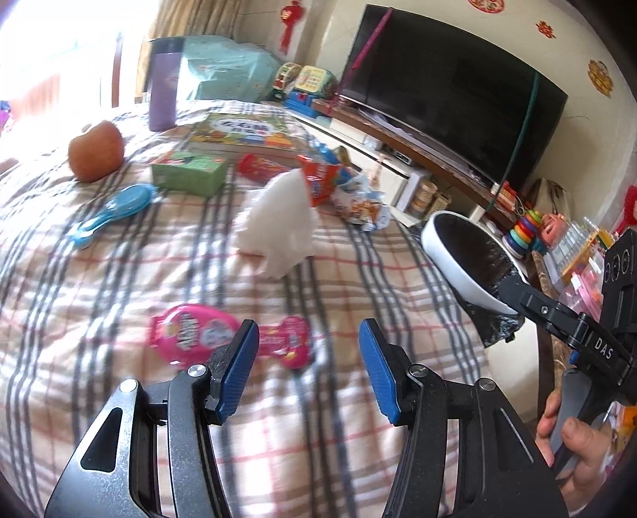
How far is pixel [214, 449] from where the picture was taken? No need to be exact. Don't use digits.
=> Four inches.
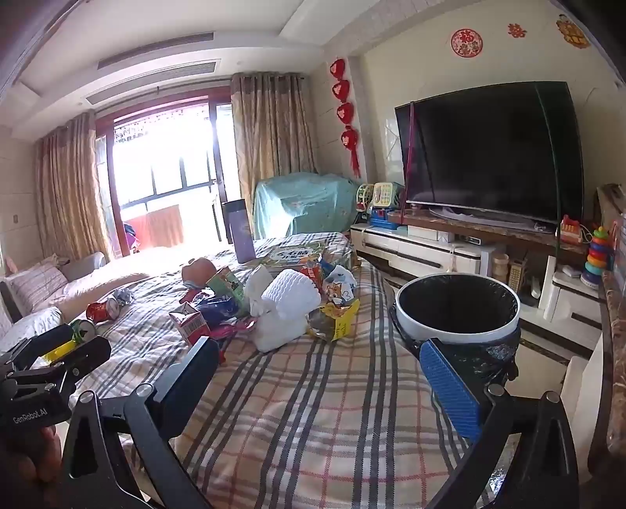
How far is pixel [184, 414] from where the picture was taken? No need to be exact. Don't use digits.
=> Three inches.
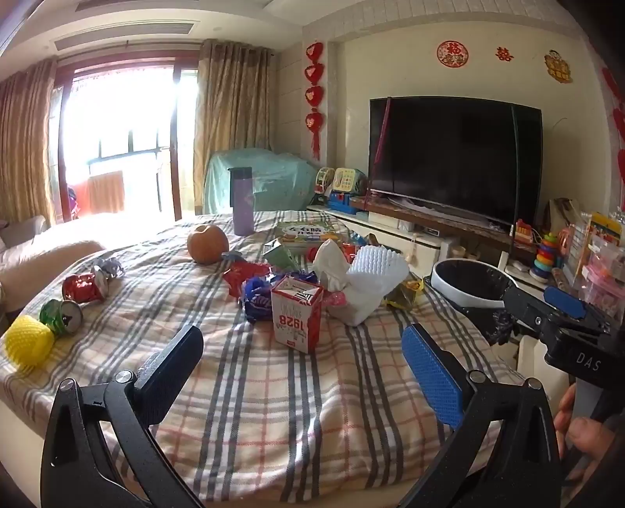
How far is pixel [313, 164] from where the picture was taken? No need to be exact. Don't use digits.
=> Eighty-six inches.
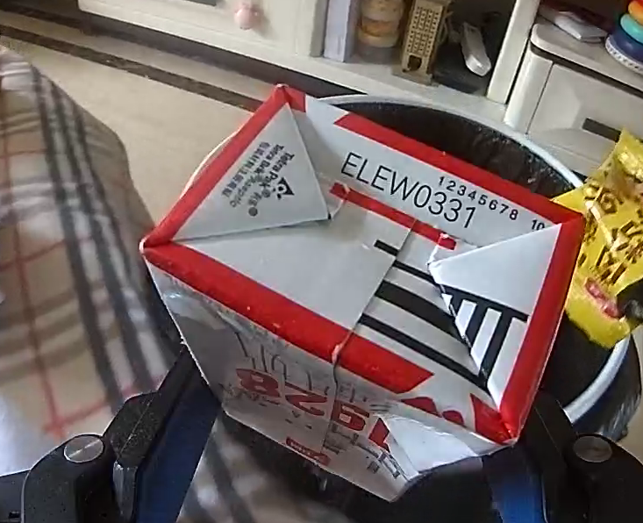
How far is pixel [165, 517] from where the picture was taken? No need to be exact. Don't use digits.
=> Three inches.
